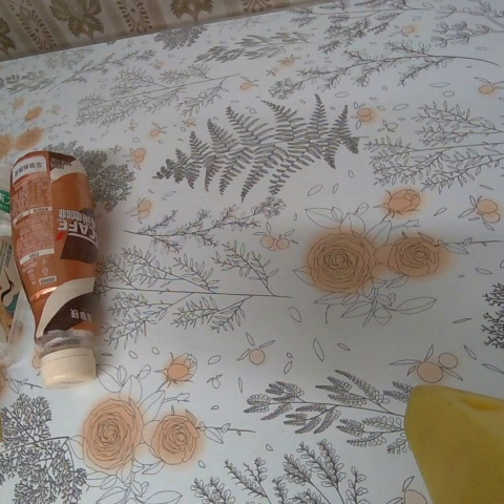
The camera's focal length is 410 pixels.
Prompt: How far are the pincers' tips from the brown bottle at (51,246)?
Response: It's 198 mm.

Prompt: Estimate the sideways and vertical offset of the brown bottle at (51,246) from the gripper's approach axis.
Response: The gripper should go 93 mm to the left and 36 mm down.

